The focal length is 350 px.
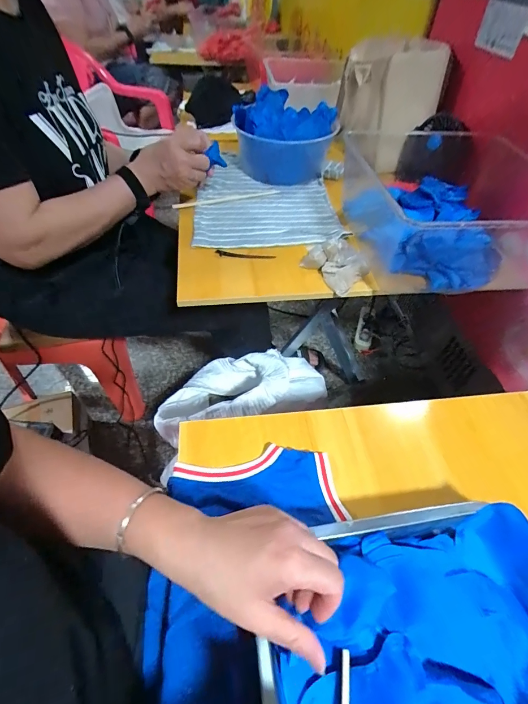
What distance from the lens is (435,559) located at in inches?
13.38

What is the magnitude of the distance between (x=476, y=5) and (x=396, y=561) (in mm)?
1348

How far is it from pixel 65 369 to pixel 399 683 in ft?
4.003

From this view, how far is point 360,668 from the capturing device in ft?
0.900

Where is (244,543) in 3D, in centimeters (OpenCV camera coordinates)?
(-1.4, 13.9, 25.8)

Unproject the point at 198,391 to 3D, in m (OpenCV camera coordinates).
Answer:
(-0.156, 0.092, 0.830)

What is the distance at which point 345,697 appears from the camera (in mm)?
267

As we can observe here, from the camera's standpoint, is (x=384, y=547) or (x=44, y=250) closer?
(x=384, y=547)

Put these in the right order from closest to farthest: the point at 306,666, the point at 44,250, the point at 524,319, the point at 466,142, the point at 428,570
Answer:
the point at 306,666, the point at 428,570, the point at 44,250, the point at 524,319, the point at 466,142

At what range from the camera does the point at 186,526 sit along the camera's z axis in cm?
27.4

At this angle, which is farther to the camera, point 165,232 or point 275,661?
point 165,232

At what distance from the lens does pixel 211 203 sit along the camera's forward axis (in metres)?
0.757

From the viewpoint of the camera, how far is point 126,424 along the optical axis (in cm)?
101.2

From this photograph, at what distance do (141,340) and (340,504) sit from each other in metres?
0.982

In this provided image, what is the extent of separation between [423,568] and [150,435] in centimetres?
84.5

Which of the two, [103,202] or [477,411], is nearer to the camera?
[477,411]

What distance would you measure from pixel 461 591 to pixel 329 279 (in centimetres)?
43.5

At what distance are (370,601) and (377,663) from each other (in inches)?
1.53

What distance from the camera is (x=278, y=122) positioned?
873mm

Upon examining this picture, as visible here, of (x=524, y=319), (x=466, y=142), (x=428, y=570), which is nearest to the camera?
(x=428, y=570)

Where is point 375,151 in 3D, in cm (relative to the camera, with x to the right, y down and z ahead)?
(30.5, -55.3, 93.7)

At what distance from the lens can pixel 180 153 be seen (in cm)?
62.4

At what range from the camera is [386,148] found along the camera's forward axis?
945 mm
